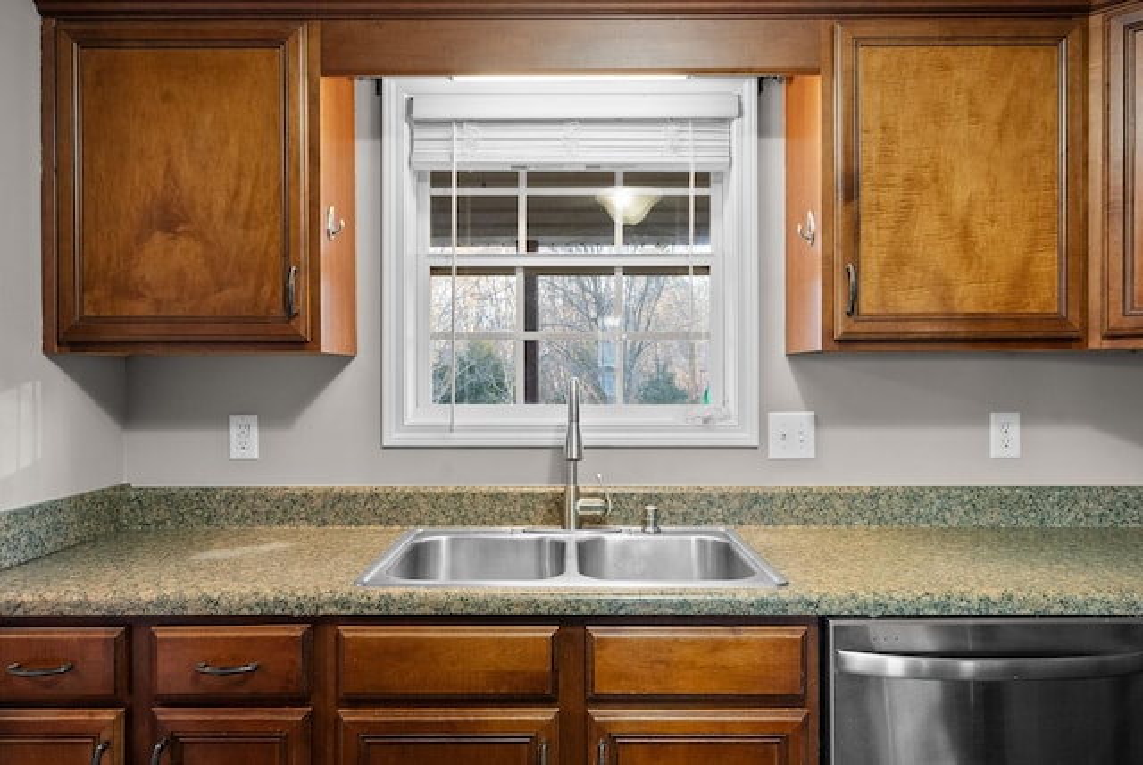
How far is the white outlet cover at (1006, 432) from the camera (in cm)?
210.9
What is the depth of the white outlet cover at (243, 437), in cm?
212.1
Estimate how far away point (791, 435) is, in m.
2.117
